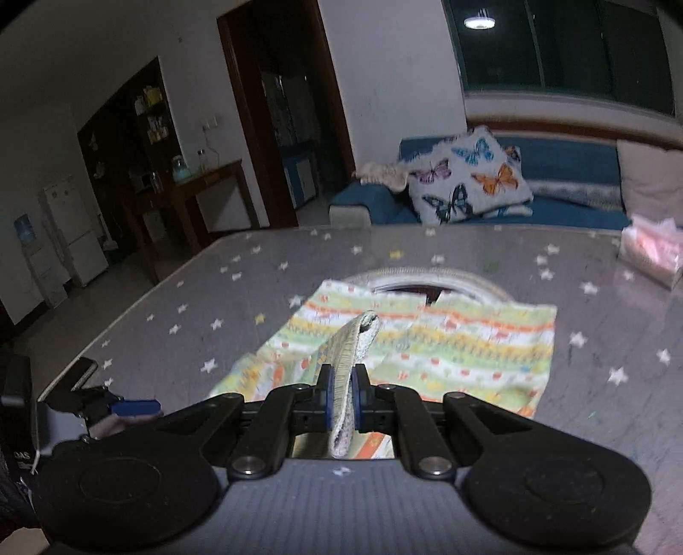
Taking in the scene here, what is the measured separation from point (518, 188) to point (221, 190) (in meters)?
2.37

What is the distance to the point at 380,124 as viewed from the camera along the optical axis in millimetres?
1843

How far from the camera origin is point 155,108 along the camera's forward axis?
244.5 centimetres

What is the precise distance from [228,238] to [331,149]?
3.14 m

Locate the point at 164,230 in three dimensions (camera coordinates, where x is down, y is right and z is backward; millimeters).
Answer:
(-880, -2409, -3807)

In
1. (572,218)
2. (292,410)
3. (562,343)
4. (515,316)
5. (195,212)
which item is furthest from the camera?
(195,212)

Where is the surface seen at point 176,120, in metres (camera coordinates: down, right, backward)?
(-1.631, -1.538, -2.356)

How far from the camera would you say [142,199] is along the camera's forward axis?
7.005ft

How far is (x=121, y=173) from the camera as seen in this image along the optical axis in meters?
3.21

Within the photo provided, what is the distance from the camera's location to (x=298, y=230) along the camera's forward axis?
0.75 metres

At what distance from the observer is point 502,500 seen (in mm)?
41

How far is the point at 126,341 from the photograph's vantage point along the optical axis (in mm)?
486

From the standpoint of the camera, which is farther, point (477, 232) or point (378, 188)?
point (378, 188)

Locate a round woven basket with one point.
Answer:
[431, 276]

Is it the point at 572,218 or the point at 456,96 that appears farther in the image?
the point at 456,96

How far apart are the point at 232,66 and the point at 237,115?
0.43m

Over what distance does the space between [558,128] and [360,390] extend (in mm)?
2258

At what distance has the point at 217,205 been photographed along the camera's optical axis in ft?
8.94
